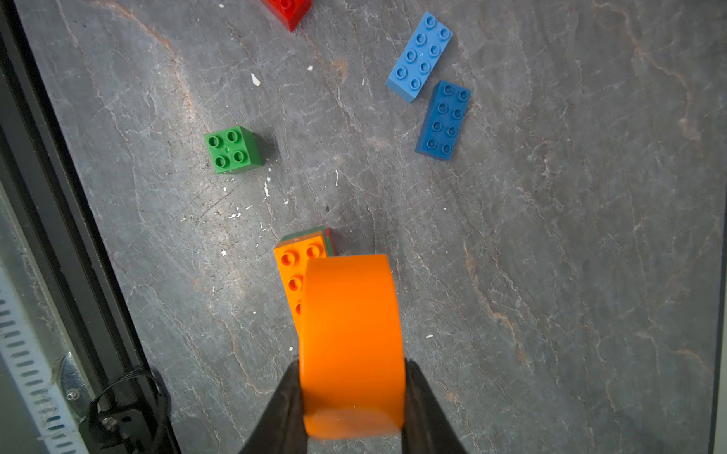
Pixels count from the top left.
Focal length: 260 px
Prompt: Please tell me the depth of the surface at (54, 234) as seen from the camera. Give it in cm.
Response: 24.6 centimetres

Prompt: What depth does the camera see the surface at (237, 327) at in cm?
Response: 28.7 centimetres

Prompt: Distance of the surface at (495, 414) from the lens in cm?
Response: 34.6 centimetres

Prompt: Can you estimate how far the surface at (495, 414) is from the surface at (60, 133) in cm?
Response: 56.8 centimetres

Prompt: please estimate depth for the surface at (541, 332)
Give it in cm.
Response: 33.3 centimetres

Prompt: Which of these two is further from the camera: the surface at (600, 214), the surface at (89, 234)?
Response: The surface at (600, 214)

